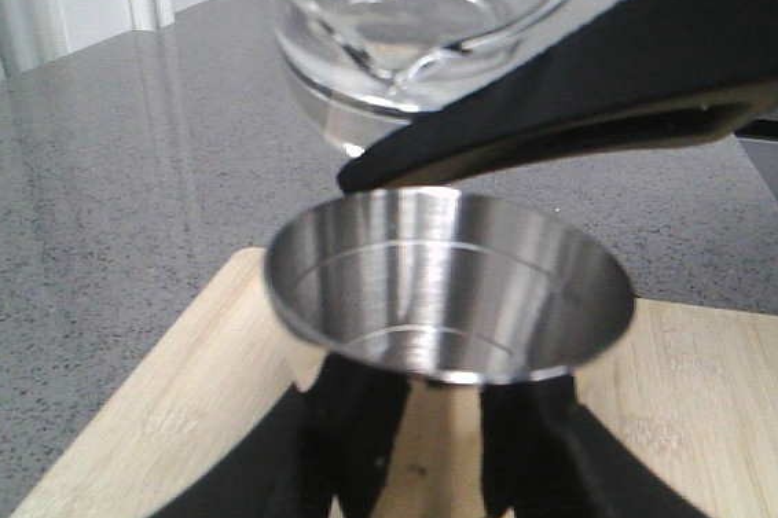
Input: Estimate the gripper-frame move that brings the fingertips to the steel jigger located at column 448, row 294. Answer in inches. Return JSON. Positive means right and down and forward.
Output: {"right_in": 0.1, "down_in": -0.8, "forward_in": 0.1}
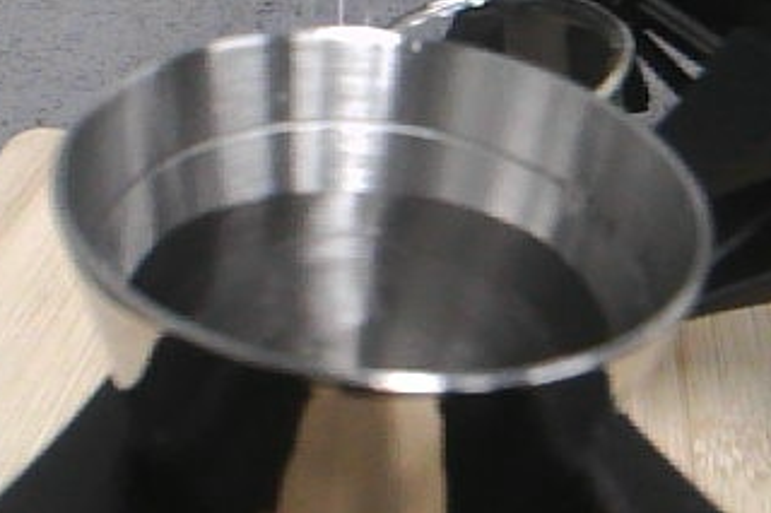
Input: Estimate the gripper-frame move that brings the fingertips to the jigger located at column 389, row 275. Answer in inches. Return JSON. Use signs: + is right and down and forward.
Output: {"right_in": 0.1, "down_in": -0.7, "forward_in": -0.2}
